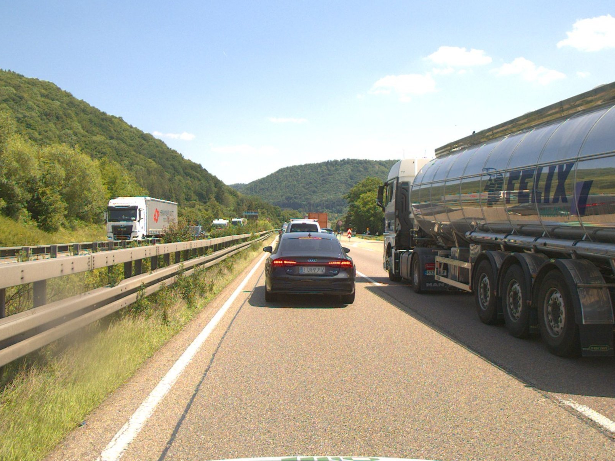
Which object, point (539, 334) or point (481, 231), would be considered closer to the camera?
point (539, 334)

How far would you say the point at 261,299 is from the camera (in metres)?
13.5

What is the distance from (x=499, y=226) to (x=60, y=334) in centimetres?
768

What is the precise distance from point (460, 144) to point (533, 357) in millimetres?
7667

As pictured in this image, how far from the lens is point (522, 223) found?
376 inches

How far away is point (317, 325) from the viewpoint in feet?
32.7

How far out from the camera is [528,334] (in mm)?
8670

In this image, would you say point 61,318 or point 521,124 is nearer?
point 61,318

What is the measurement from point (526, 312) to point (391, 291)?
269 inches

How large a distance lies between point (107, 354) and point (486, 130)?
29.8ft

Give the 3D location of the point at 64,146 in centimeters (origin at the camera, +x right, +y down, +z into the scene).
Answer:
(-2896, -958, 7351)

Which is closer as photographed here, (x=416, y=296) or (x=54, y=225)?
(x=416, y=296)

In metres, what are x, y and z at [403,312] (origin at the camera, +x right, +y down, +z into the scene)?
(1.79, 1.45, 11.59)

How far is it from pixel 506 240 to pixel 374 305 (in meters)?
3.42

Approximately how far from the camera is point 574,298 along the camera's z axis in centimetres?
753

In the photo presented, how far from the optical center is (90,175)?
7342cm

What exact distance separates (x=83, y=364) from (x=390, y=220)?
14.1m

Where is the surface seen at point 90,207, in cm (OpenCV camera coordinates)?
(-2784, -284, 7910)

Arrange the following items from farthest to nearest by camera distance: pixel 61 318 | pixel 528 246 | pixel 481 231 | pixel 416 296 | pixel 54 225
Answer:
pixel 54 225
pixel 416 296
pixel 481 231
pixel 528 246
pixel 61 318

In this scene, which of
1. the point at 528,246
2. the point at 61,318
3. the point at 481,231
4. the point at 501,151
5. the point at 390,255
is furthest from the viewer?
the point at 390,255

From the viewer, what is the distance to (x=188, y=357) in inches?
287

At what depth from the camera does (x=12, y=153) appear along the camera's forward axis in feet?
186

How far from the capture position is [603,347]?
22.4 ft
